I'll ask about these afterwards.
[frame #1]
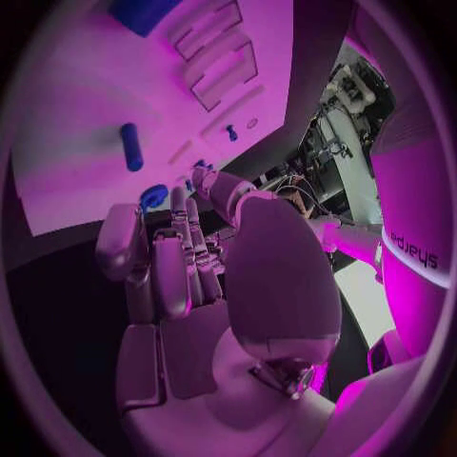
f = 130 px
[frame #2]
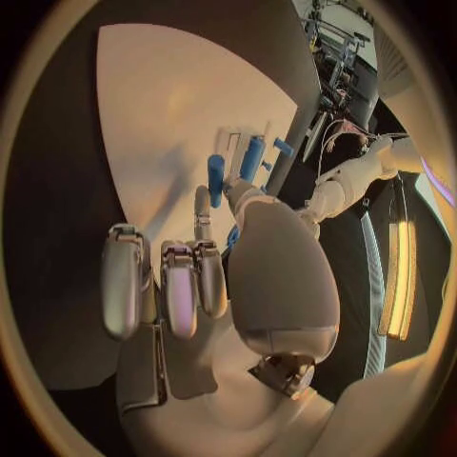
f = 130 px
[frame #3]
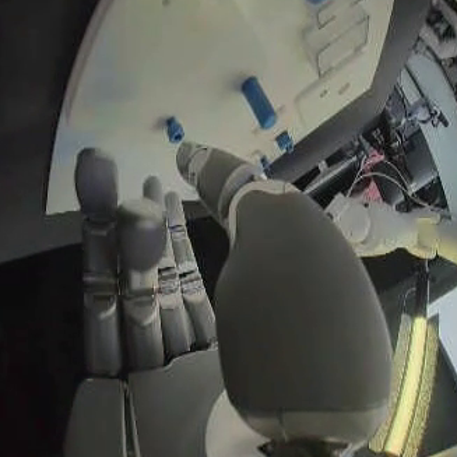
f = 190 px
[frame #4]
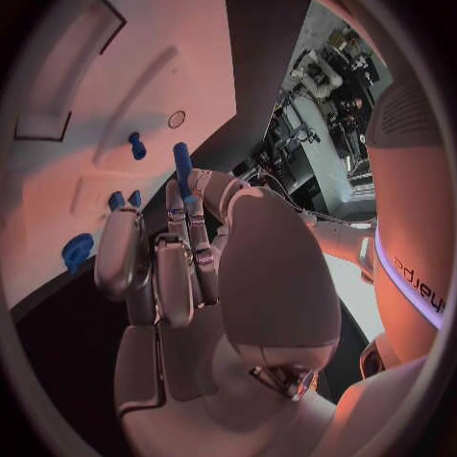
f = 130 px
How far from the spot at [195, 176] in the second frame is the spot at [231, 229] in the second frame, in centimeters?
23.2
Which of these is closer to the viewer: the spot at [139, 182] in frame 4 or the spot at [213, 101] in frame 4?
spot at [213, 101] in frame 4
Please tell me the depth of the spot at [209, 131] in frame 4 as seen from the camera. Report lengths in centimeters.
20.0
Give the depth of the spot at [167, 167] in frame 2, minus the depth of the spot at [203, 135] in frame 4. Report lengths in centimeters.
-9.8
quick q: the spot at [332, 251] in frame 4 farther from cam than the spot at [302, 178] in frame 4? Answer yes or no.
no
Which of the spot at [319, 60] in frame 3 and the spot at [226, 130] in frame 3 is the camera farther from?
spot at [226, 130] in frame 3
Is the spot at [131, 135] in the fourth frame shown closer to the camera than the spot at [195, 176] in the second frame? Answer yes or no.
yes
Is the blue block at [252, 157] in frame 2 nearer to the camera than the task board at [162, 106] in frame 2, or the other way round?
task board
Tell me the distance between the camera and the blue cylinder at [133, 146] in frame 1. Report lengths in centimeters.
8.9
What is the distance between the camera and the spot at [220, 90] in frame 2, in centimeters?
9.5
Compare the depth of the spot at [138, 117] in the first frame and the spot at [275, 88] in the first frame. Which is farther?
spot at [275, 88] in the first frame
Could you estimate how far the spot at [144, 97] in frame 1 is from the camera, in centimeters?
8.1
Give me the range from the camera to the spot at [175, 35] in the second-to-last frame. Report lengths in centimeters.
9.1
